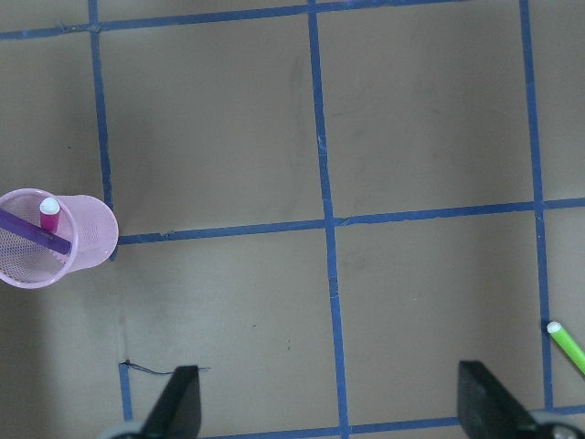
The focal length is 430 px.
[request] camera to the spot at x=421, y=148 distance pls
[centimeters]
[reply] 47.8 centimeters
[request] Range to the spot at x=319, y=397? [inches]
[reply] 19.2 inches
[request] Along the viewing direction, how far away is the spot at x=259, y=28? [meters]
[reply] 0.472 meters
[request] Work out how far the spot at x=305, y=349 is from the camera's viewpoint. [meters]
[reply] 0.485 meters
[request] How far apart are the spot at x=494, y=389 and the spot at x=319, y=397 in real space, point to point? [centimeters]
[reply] 39.7 centimeters
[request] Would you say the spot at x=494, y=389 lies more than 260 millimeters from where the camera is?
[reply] no
